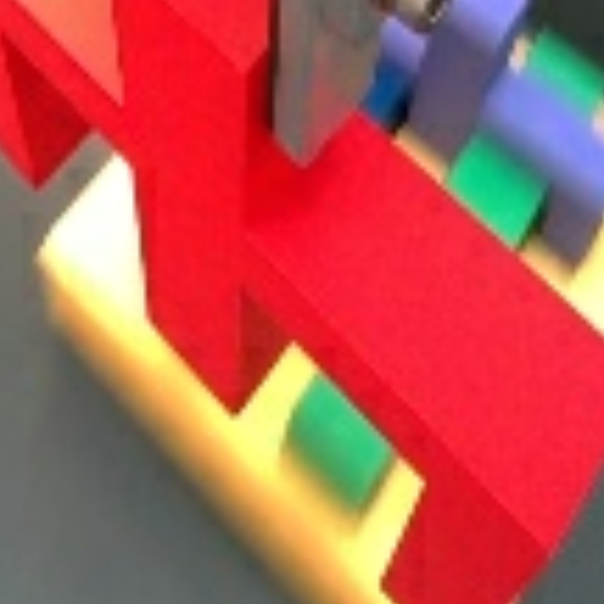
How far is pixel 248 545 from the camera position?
0.41 m

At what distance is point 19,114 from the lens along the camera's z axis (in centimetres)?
22.2

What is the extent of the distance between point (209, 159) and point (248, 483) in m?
0.23

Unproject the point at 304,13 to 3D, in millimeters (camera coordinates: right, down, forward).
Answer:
(0, -31, 123)

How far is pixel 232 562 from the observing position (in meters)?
0.41

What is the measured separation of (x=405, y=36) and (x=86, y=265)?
0.17 meters

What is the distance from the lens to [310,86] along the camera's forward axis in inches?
5.24

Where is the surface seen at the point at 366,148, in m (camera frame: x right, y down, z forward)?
(0.012, -0.023, 0.173)

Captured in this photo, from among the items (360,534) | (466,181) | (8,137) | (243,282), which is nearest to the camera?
(243,282)

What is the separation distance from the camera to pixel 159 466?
1.378 ft

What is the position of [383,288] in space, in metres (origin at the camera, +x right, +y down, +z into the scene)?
(0.014, -0.002, 0.164)

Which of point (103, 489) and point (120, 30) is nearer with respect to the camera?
point (120, 30)

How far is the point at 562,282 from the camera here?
16.48 inches

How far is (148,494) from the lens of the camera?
41.4 centimetres

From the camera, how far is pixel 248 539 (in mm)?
408

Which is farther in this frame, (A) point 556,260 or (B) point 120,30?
(A) point 556,260

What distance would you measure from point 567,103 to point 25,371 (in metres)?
0.27

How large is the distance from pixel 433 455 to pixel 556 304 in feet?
0.10

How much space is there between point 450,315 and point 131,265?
0.26 metres

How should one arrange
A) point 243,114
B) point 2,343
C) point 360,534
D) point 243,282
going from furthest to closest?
point 2,343, point 360,534, point 243,282, point 243,114

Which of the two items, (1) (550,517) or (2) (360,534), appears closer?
(1) (550,517)

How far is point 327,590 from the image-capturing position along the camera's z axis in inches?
14.94

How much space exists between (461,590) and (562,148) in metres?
0.25
